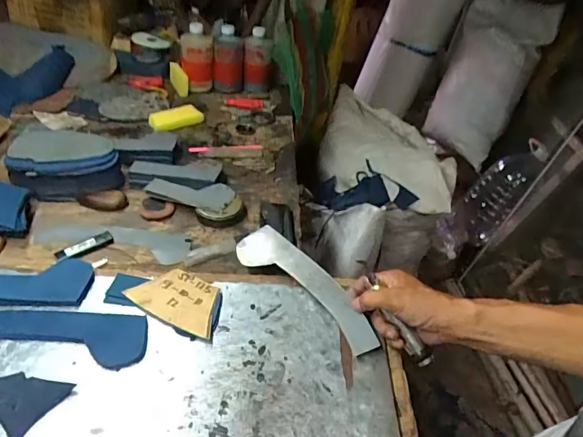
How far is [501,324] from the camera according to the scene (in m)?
0.453

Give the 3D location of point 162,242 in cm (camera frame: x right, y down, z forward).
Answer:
(-19.3, 3.7, 66.9)

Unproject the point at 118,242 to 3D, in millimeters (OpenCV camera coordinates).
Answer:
(-255, 36, 658)

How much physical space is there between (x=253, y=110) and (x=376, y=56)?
1.198 meters

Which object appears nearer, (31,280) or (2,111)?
(31,280)

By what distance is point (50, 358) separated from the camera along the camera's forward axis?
1.616ft

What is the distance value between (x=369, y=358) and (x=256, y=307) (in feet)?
0.499

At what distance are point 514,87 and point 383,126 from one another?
0.943 metres

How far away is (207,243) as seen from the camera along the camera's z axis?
67.3cm

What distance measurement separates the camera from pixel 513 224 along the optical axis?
1.688 m

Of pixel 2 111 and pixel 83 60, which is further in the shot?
pixel 83 60

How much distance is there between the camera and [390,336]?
0.514m

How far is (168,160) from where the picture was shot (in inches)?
33.40

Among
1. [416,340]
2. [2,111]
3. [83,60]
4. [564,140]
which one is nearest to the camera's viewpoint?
[416,340]

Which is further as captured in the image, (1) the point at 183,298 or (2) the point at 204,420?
(1) the point at 183,298

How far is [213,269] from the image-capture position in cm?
64.1

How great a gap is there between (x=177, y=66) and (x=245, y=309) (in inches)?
28.36

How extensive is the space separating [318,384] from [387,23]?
1877 mm

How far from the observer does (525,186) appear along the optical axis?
1607mm

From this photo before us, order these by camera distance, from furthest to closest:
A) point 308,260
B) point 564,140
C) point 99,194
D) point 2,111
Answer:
point 564,140
point 2,111
point 99,194
point 308,260

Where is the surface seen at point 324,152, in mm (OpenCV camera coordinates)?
(90, -179, 1203)

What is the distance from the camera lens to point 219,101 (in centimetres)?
104.2

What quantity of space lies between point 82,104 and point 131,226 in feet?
1.310
